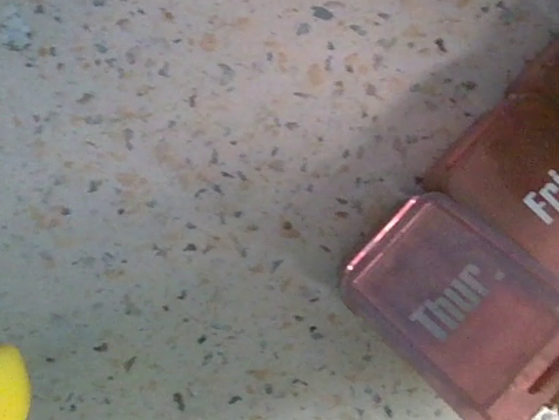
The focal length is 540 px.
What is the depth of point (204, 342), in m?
0.12
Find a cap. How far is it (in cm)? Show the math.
Location: (459, 300)
Opposite edges: (415, 368), (524, 254)
Span in the image = √((524 - 415)² + (368 - 254)²) = 158 px
Actual span ≈ 3.1 cm
Depth = focal length · actual span / span in the image = 540 · 3.1 / 158 = 10.6 cm
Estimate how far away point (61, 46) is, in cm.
12.6
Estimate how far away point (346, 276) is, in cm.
11.1
